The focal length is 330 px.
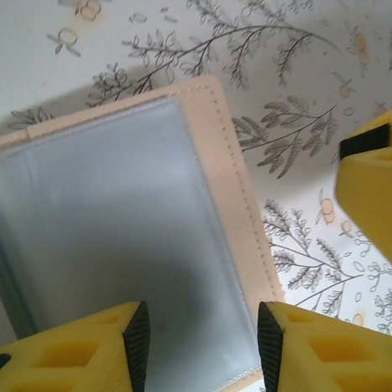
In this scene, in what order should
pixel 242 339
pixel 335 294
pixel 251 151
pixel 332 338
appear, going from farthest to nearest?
pixel 335 294 → pixel 251 151 → pixel 242 339 → pixel 332 338

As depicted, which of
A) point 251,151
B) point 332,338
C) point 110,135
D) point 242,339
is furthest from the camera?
point 251,151

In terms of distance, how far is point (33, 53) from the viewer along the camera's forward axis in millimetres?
105

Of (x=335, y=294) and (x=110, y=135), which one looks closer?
(x=110, y=135)

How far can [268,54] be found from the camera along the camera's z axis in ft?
0.537

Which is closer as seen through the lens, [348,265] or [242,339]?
[242,339]

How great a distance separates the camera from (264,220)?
15.2cm

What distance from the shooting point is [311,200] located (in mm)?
171

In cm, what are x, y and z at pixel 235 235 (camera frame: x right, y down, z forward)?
(1.5, 1.5, 12.3)

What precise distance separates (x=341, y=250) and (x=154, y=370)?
12.3 centimetres

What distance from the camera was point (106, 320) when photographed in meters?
0.079

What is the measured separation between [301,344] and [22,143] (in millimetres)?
90

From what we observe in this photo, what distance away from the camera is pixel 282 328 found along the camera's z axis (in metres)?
0.072

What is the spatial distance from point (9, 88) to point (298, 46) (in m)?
0.145

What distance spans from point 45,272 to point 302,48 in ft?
0.550

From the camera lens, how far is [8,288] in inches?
3.69

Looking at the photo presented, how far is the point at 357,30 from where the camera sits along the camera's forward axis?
210 millimetres

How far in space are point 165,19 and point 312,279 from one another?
141mm

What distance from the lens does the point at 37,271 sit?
9.5 centimetres

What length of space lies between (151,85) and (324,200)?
0.363 ft

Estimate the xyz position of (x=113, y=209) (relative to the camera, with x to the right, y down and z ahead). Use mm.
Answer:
(-26, 4, 103)

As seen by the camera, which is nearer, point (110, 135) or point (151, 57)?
point (110, 135)

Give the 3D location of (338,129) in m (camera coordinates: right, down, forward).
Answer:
(0.084, -0.039, 0.189)
